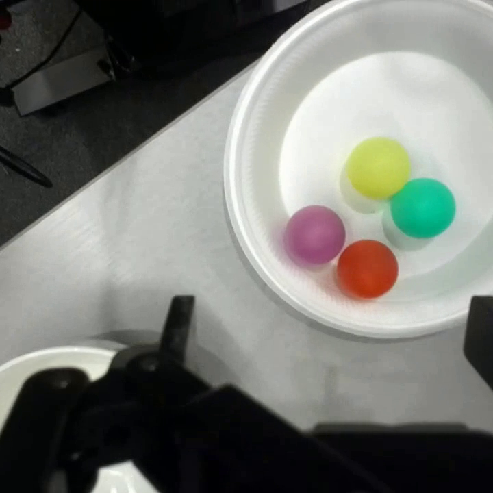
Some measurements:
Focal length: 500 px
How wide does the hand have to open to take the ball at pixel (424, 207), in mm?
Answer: ~39 millimeters
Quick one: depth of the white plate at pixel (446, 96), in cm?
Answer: ~33.6 centimeters
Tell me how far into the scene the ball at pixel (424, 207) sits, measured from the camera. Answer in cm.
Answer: ~31.6 centimeters
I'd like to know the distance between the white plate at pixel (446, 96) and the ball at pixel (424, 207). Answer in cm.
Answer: ~8.1 centimeters
